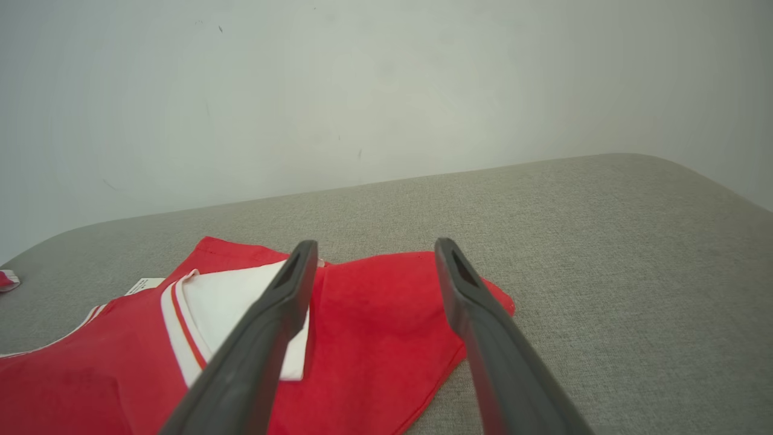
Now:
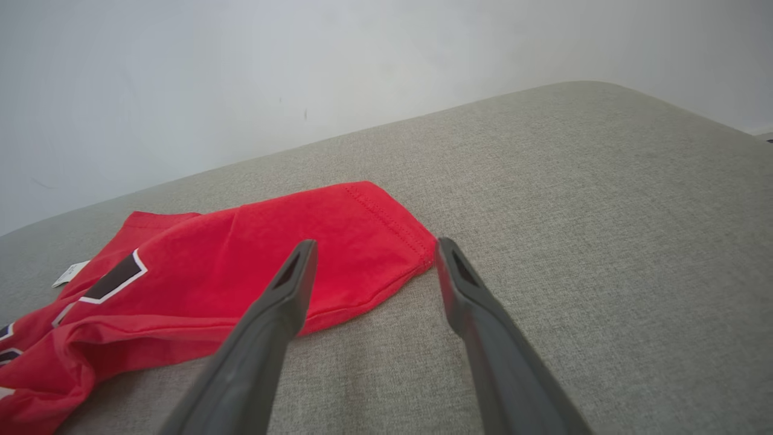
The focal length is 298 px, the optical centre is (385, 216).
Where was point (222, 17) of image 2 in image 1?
[300, 62]
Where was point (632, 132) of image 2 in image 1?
[694, 223]
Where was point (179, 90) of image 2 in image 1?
[250, 120]
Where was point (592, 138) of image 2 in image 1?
[653, 225]
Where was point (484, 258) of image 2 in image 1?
[546, 344]
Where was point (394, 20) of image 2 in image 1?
[456, 78]
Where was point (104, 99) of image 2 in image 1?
[183, 120]
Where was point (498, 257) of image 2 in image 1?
[560, 344]
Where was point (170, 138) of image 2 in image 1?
[234, 160]
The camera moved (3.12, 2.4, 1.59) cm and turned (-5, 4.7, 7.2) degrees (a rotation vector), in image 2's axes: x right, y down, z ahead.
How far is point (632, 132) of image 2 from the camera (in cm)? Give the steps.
In image 1: (694, 223)
Lens distortion: too large to triangulate
Depth by eye ≈ 24.8 cm
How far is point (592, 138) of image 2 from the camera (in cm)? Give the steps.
In image 1: (653, 225)
Lens distortion: too large to triangulate
Depth by eye ≈ 24.9 cm
